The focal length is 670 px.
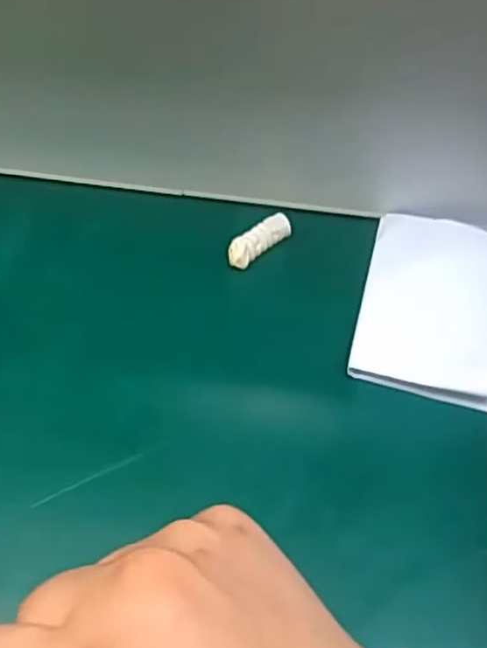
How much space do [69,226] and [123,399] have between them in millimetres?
157

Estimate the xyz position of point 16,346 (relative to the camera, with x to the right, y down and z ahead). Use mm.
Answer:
(-152, 15, 449)

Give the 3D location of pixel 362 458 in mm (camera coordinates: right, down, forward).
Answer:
(73, 83, 421)

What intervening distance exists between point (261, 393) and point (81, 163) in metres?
0.28

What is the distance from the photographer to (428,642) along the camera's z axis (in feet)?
1.15

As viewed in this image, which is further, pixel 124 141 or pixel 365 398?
pixel 124 141

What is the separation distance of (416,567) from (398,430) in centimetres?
8.4

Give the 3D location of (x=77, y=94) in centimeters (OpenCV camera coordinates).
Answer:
(-14.3, -19.8, 56.6)

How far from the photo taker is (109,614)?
161 mm

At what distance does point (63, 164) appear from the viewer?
0.57m

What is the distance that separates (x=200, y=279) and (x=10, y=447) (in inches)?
6.76

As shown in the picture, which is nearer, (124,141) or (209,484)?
(209,484)

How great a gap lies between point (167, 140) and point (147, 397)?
0.853 feet

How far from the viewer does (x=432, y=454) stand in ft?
1.40

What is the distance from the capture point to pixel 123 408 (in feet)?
1.40

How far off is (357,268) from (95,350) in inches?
7.87

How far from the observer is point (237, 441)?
1.380ft

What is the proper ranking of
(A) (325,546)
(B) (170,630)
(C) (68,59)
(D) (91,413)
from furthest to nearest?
(C) (68,59) → (D) (91,413) → (A) (325,546) → (B) (170,630)

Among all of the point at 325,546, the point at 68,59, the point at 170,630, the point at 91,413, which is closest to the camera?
the point at 170,630

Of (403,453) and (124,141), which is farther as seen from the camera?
(124,141)

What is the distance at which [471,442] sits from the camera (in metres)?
0.43

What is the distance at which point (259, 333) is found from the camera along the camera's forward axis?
1.530 ft

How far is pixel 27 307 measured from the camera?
0.47 metres
